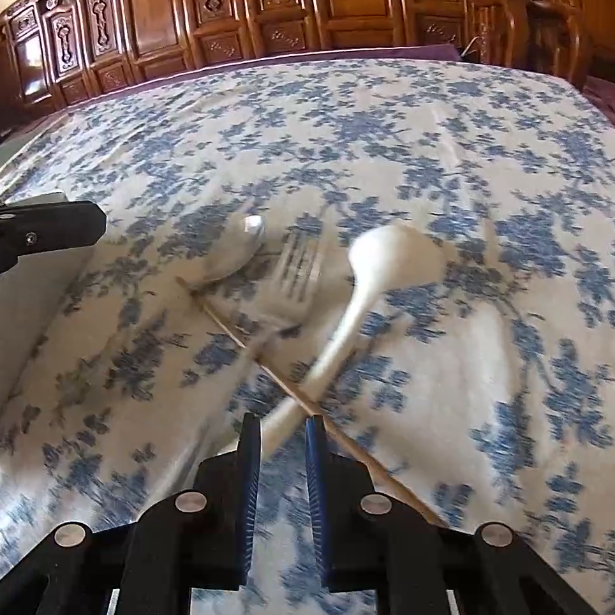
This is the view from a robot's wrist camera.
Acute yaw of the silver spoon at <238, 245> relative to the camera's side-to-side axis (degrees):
70°
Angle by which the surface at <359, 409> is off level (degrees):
0°
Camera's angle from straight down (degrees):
41°
